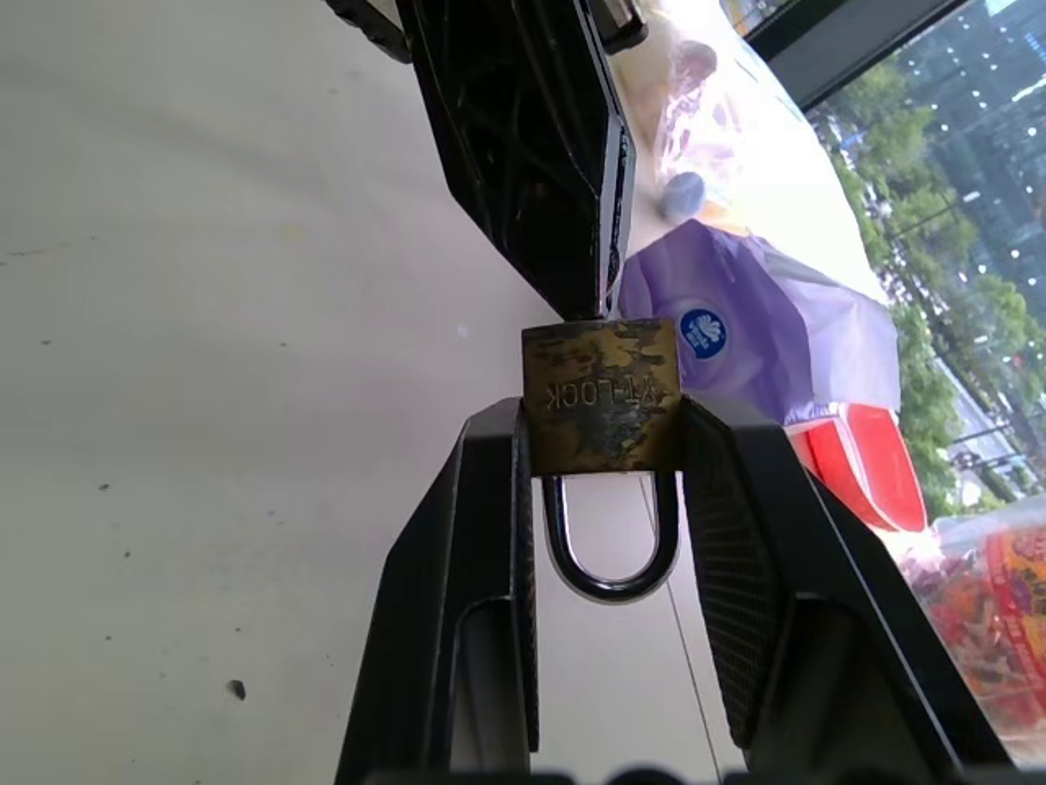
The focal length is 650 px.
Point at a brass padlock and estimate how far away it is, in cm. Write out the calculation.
Position in the image: (600, 380)
Edges: (524, 400), (679, 394)
Size in the image = √((679 - 524)² + (400 - 394)²) = 155 px
True size ≈ 2.3 cm
Distance = focal length · true size / size in the image = 650 · 2.3 / 155 = 9.6 cm
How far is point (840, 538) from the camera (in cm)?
6.4
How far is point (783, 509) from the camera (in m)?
0.067
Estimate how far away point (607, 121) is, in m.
0.098
